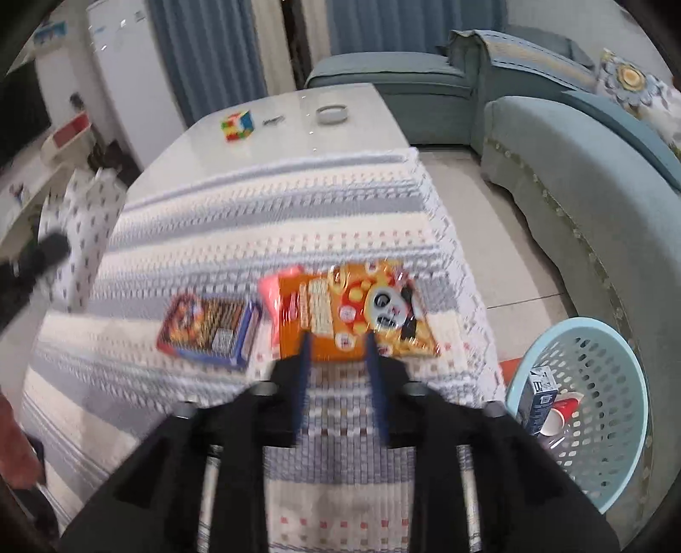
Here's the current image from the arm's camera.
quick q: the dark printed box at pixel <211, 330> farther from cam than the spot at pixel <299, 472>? Yes.
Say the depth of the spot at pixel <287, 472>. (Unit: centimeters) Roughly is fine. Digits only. 14
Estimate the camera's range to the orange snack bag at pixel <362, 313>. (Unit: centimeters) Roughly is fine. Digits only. 18
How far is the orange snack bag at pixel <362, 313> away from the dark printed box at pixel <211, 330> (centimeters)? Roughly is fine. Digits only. 12
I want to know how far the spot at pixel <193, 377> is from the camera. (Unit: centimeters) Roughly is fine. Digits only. 18
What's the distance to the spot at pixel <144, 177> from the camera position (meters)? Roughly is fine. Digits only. 0.52
